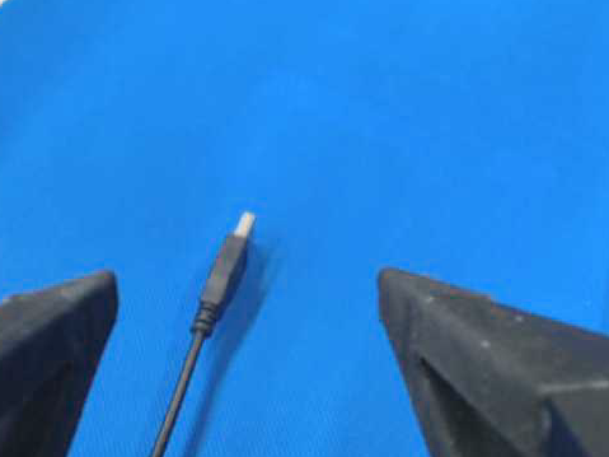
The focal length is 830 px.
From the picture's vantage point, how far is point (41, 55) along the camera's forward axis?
12.55 inches

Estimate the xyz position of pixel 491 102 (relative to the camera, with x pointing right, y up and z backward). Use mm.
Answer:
(75, 51, -338)

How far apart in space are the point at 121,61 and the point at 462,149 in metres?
0.137

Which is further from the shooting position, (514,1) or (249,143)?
(514,1)

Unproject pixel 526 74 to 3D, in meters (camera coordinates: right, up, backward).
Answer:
(0.092, 0.064, -0.349)

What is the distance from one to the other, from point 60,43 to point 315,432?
183 mm

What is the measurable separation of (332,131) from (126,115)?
0.078 m

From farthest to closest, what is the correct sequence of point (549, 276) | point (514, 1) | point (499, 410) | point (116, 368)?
point (514, 1) → point (549, 276) → point (116, 368) → point (499, 410)

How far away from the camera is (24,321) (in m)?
0.109

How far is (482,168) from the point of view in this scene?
31.8 centimetres

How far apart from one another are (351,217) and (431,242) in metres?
0.030

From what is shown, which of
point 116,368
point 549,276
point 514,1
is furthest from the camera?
point 514,1

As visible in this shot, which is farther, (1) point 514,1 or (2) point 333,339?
(1) point 514,1

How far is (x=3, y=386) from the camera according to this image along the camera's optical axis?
3.80 inches

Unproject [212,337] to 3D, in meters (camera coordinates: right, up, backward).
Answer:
(-0.029, -0.035, -0.261)

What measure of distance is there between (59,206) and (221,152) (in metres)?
0.063

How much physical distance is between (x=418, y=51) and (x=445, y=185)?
68 mm

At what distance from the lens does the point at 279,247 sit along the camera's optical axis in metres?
0.285

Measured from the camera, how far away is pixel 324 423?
25.2cm

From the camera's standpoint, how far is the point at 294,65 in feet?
1.096

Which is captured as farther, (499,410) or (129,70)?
(129,70)

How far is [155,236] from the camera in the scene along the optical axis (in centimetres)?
28.1

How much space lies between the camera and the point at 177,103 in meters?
0.315
